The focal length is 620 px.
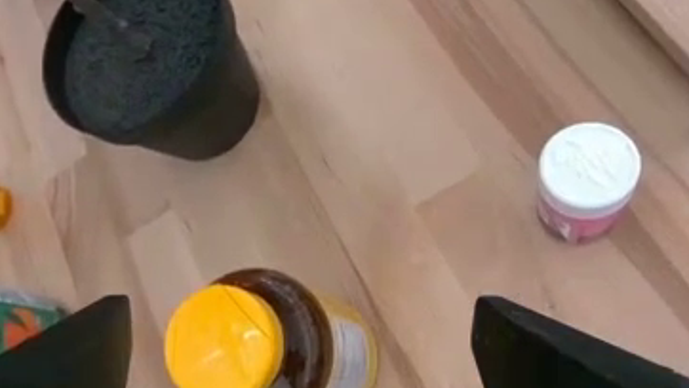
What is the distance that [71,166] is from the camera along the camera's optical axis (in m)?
0.448

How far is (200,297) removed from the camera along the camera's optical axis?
0.241 metres

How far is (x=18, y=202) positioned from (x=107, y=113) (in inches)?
6.66

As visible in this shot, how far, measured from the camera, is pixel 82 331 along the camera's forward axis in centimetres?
8.3

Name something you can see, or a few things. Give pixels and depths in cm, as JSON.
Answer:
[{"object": "yellow cap", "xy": [259, 350], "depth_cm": 23.1}]

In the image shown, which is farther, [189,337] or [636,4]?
[636,4]

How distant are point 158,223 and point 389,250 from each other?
160mm

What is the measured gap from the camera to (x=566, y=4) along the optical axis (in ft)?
1.255

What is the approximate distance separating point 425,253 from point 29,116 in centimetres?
33.5

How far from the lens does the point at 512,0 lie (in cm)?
39.2

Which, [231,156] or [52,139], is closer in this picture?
[231,156]

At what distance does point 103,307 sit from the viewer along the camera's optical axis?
0.094 m

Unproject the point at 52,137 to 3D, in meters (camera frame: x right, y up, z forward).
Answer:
(-0.230, 0.045, 0.461)

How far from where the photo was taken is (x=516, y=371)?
9.6 cm

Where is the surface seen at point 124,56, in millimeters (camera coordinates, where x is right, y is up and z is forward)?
(-130, 82, 353)

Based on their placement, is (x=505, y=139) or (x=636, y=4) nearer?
(x=636, y=4)

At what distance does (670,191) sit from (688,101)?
0.049 metres

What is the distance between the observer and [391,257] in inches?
14.45
